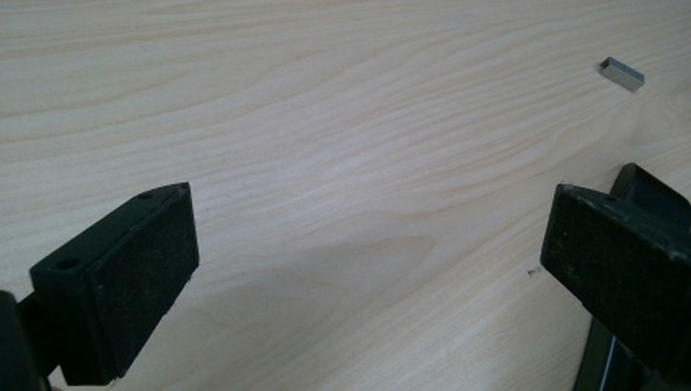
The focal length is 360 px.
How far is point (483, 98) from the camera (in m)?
0.25
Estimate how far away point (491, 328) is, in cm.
18.1
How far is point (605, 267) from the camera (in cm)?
7.6
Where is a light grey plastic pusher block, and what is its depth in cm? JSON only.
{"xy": [618, 72], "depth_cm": 29.1}
